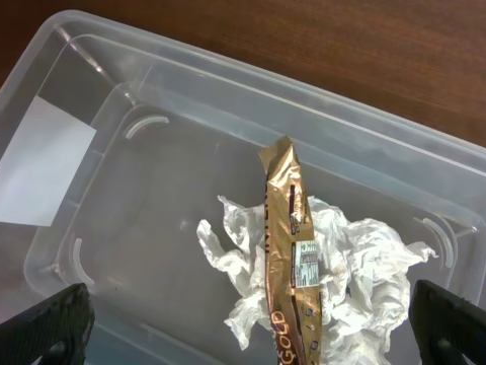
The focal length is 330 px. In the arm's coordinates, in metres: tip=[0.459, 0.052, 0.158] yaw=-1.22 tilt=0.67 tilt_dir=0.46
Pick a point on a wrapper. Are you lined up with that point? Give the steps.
Wrapper: at (286, 233)
Going straight down, the gripper lands at: (268, 274)
Gap right in the image: about 0.012 m
Gap up in the image: about 0.026 m
Image right, in the arm's axes = (cos(yaw), sin(yaw)) = (cos(-1.22), sin(-1.22)) = (0.344, -0.939)
Image up, in the arm's axes = (-sin(yaw), cos(yaw)) = (0.939, 0.344)
Move = gap right * image right + gap up * image up = 0.012 * (0.344, -0.939) + 0.026 * (0.939, 0.344) = (0.029, -0.002) m
Target = tip + move = (0.459, 0.052) + (0.029, -0.002) = (0.488, 0.050) m
Length of the move = sqrt(0.029^2 + (-0.002)^2) = 0.029 m
Lined up (within 0.02 m)? 0.029 >= 0.02, so no
